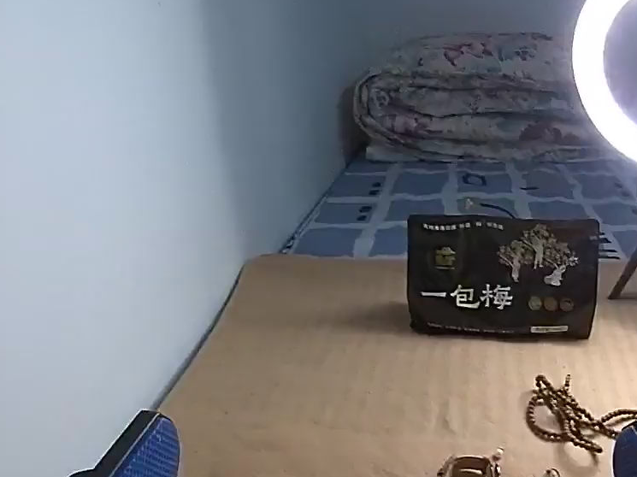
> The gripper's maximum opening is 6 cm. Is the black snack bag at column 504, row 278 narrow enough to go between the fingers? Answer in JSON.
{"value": false}
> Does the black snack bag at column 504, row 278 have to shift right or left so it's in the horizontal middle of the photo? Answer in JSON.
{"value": "left"}
